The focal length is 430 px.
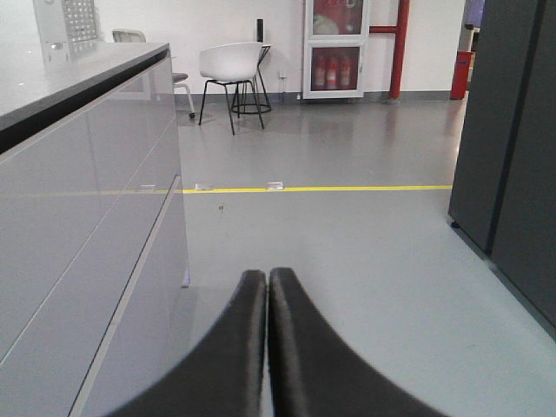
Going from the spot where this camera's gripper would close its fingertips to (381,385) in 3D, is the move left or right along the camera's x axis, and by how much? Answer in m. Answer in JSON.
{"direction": "right", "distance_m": 0.017}

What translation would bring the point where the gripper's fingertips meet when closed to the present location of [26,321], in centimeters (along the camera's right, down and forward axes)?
(-28.1, 12.3, 38.5)

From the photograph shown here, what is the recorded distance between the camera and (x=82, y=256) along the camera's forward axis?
0.672 metres

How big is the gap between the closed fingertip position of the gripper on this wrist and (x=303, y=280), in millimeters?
1711

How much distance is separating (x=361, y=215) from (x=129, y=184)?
5.390 feet

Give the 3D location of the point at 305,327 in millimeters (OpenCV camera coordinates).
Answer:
(8, 27, 85)

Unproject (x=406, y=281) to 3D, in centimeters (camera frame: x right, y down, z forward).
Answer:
(57.1, 37.5, 177.6)

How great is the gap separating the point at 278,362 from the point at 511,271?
191.6 centimetres

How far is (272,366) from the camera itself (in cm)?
9.8

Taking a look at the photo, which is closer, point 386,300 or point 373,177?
point 386,300

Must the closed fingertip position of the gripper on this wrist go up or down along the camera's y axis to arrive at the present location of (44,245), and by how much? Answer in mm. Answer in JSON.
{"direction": "down", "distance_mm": 40}

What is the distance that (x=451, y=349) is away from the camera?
4.647 feet

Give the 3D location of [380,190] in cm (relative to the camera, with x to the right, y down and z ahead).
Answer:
(69.7, 0.4, 264.2)

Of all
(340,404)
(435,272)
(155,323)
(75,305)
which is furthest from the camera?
(435,272)

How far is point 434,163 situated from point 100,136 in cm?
279.7

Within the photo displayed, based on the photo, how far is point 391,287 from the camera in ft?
5.684

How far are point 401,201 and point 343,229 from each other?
51.2 cm

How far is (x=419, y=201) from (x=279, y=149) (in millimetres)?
1308

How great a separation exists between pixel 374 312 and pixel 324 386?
1634 millimetres

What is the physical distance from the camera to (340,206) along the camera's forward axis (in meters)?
2.442

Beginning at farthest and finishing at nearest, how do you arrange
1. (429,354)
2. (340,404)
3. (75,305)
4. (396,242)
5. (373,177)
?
(373,177) > (396,242) > (429,354) > (75,305) > (340,404)

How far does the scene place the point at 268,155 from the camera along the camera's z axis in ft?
10.888

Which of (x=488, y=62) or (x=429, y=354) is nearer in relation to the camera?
(x=429, y=354)

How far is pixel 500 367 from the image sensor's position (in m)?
1.340

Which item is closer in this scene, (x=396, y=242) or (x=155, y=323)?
(x=155, y=323)

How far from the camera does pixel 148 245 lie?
1086mm

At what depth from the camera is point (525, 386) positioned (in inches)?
50.10
